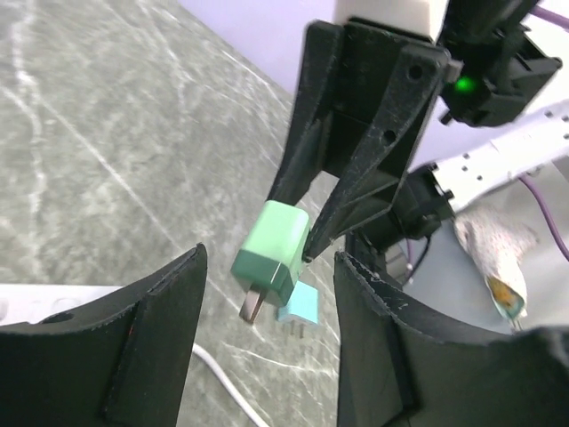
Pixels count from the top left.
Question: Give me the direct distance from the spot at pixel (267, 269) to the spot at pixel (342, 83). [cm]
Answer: 12 cm

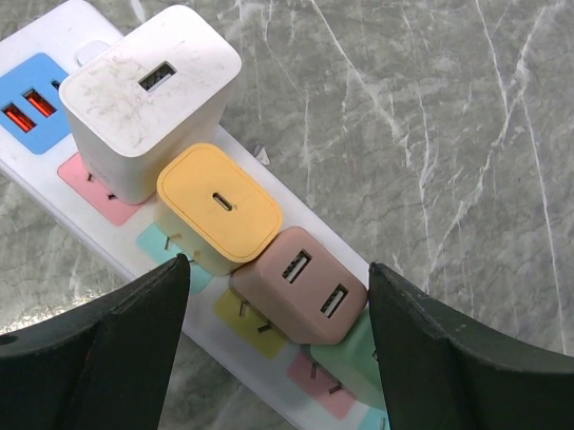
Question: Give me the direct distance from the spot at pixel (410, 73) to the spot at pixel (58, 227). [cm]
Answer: 23 cm

